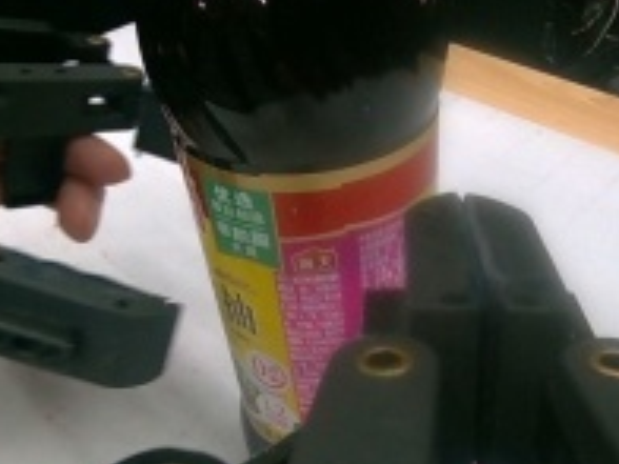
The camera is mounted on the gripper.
Q: Give the 3D distance separating the surface at (254,244) and the bottle located at (288,58).
A: around 4.5 centimeters
Q: Give the 3D distance separating the surface at (137,216) and the surface at (415,1).
A: around 25.5 centimeters
Q: Give the 3D distance separating the surface at (282,121) and the surface at (519,399).
A: around 7.3 centimeters
Q: Give the 3D distance separating the surface at (99,175) and the surface at (607,130).
A: around 32.1 centimeters
Q: Tell me how far into the scene the bottle located at (288,58) sits, measured from the camera.
A: around 12.4 centimeters
Q: Distance of the surface at (137,216) from the lens?
A: around 35.8 centimeters
Q: I want to know how far the surface at (282,121) is from the camera.
A: around 13.1 centimeters
